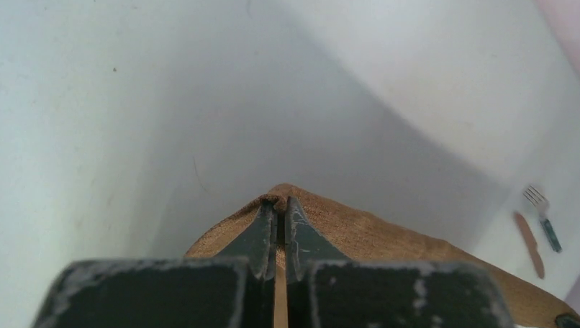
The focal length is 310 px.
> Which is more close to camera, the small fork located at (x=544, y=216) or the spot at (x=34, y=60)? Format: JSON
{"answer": "spot at (x=34, y=60)"}
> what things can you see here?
a brown cloth, a fork, a slim reddish-brown utensil, a white surface and a black gripper
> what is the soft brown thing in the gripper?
a piece of cloth
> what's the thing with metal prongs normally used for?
picking up and eating food
